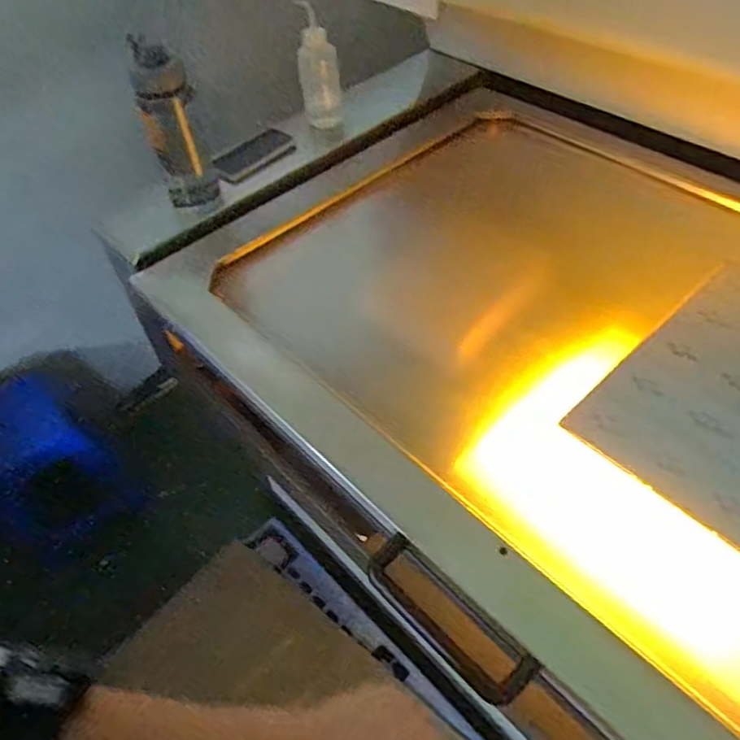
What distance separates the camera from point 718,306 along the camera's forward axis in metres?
0.86

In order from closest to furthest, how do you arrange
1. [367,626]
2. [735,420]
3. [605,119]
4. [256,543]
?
[735,420] → [605,119] → [367,626] → [256,543]

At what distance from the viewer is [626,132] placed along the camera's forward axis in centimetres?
116.8

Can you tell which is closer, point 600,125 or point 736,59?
point 736,59

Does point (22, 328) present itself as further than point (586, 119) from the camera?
Yes

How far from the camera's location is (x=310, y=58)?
3.672 ft

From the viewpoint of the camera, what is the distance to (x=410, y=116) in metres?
1.19

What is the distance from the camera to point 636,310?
45.72 inches

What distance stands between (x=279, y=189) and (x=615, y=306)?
2.221ft

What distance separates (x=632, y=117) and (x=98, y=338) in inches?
54.21

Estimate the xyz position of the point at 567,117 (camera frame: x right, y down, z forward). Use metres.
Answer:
(0.395, -0.506, 1.215)

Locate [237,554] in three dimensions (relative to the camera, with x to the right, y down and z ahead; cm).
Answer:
(-33.9, 47.3, 155.8)

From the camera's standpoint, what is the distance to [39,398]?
151.4 centimetres

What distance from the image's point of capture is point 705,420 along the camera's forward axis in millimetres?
760

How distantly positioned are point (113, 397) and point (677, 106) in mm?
1530

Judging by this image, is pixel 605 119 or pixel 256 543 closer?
pixel 605 119

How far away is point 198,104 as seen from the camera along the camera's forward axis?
3.333 feet

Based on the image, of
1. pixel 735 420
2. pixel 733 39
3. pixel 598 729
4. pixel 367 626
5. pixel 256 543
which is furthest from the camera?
pixel 256 543

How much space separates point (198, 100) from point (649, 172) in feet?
2.79

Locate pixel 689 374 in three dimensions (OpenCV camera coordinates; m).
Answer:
(0.420, 0.006, 0.798)

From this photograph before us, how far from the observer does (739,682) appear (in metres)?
0.73

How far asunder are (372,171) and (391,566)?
777 mm

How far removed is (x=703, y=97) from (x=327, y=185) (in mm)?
679
